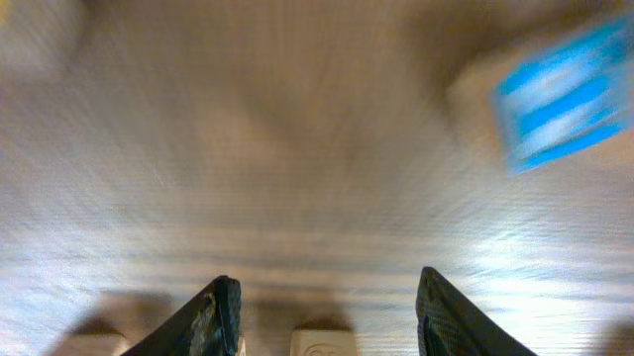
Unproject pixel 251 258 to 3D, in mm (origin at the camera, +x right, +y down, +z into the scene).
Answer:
(-27, 32, 129)

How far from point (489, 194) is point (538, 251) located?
0.035 metres

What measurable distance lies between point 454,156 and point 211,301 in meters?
0.093

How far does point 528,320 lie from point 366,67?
0.427 ft

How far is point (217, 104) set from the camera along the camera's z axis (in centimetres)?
11.0

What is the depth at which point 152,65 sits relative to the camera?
10.6 cm

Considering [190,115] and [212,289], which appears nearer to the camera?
[212,289]

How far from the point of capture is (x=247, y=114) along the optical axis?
0.365 ft

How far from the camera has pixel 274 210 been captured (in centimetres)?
12.3

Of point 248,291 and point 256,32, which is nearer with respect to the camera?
point 256,32

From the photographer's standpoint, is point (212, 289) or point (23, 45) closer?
point (212, 289)

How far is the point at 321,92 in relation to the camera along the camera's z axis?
0.358 ft

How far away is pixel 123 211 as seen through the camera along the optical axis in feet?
0.401

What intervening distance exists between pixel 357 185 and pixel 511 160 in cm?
5.7

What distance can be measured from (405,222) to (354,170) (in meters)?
0.029

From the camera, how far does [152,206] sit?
121 millimetres

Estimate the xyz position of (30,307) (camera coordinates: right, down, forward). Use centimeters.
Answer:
(-12.2, 5.4, 13.5)

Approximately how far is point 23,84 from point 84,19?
0.032 meters

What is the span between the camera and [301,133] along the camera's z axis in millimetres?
114

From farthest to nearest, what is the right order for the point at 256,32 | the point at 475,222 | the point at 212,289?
1. the point at 475,222
2. the point at 256,32
3. the point at 212,289

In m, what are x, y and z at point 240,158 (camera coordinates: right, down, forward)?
(-0.028, -0.007, 0.116)

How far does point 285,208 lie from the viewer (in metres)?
0.122

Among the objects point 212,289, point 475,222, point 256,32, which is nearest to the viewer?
point 212,289
